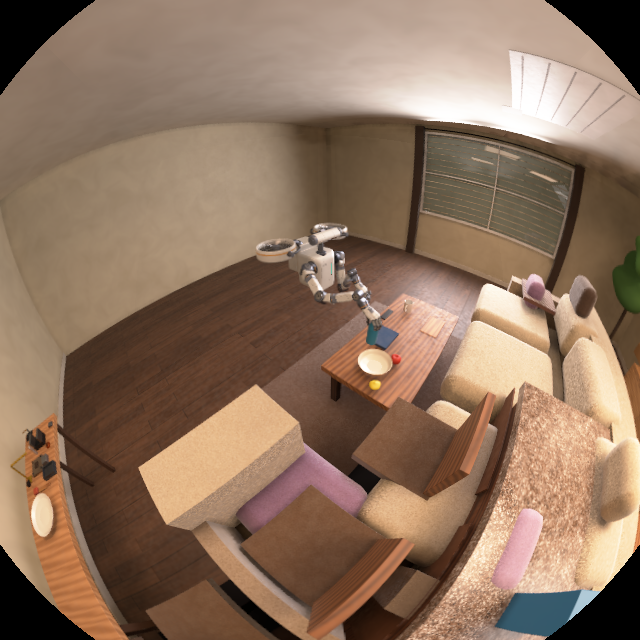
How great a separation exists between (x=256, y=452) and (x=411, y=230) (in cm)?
473.4

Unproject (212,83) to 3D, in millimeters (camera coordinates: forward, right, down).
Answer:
(1207, -989, -2175)

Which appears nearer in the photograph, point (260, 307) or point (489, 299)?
point (489, 299)

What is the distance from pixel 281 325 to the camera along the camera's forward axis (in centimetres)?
273.5

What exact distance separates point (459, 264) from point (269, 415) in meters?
4.585

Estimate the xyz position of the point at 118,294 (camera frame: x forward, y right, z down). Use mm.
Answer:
(2759, -3194, -404)

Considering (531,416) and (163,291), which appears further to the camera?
(163,291)

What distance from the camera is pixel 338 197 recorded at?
17.062ft

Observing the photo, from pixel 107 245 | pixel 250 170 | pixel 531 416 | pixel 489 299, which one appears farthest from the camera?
pixel 250 170

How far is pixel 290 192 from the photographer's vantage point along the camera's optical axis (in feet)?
14.936

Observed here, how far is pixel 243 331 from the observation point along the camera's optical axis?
8.728 feet

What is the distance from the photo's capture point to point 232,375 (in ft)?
6.984

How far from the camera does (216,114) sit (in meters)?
2.207

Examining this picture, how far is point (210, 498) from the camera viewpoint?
0.540m

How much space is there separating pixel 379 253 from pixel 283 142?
120.79 inches

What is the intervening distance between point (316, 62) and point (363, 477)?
3.215 m

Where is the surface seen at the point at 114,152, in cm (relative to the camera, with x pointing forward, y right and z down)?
(177.8, -288.8, -235.4)

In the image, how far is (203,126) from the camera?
2.571 meters

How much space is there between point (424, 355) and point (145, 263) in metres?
3.983

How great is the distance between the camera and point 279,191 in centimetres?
434.0

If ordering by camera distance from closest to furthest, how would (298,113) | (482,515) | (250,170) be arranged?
(482,515) < (298,113) < (250,170)

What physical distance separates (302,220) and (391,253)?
2200 mm
